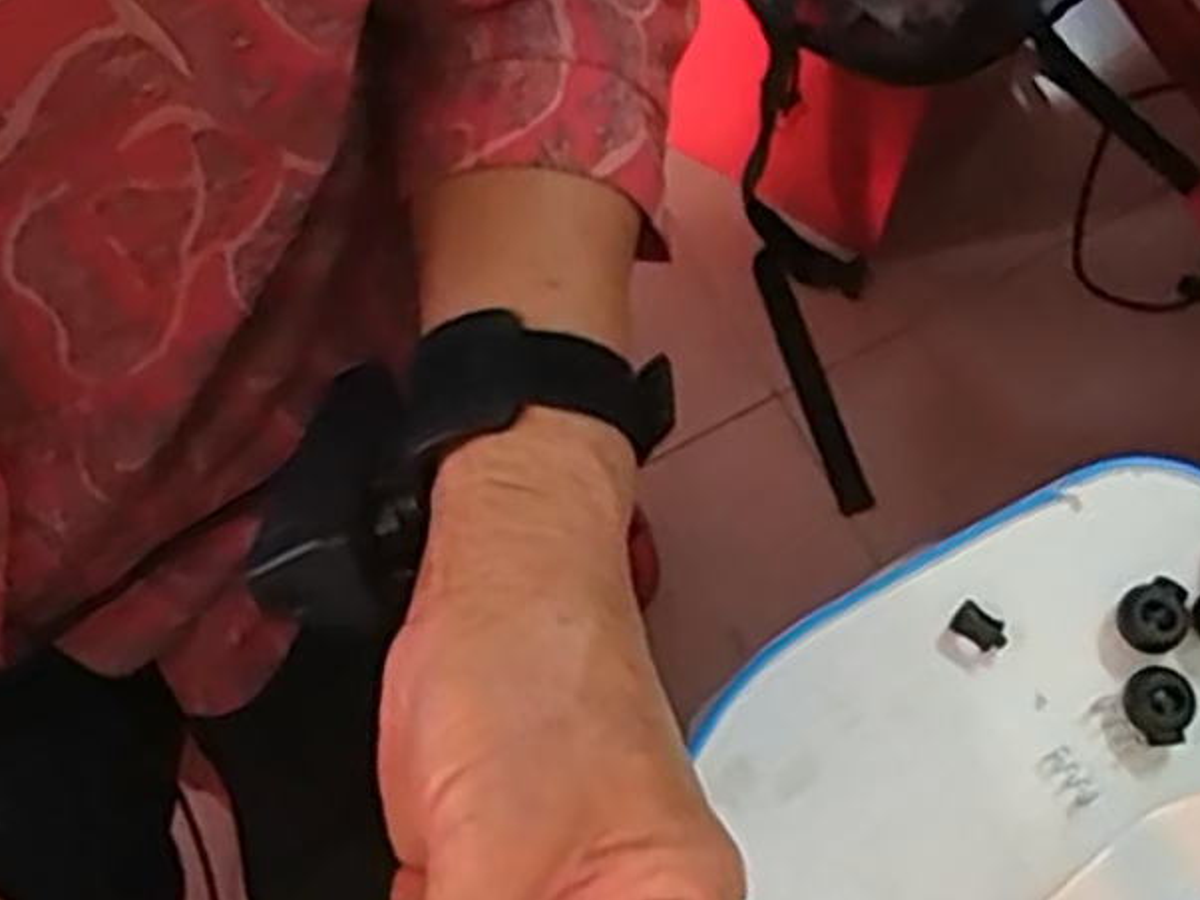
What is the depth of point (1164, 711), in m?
0.360
